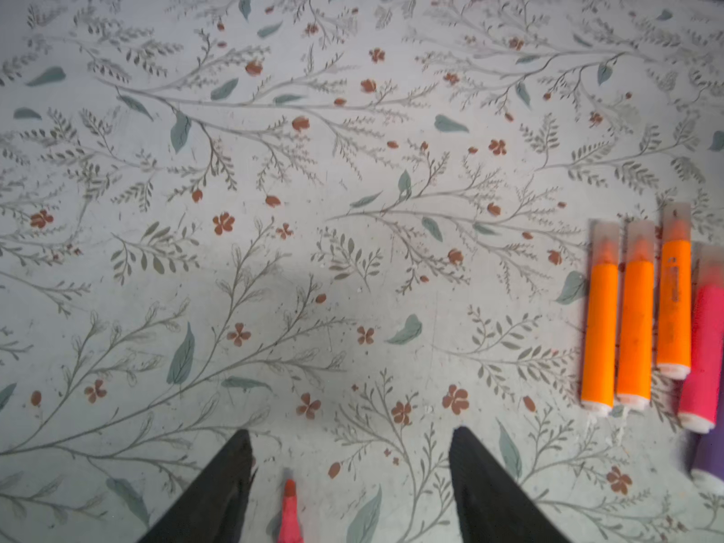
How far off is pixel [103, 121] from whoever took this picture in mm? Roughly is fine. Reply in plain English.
Pixel [103, 121] appears at a camera distance of 242 mm.
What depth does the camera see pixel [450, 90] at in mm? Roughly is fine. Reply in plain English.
The distance from the camera to pixel [450, 90] is 288 mm.
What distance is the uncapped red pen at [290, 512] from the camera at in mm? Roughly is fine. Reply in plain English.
The distance from the camera to the uncapped red pen at [290, 512] is 160 mm.
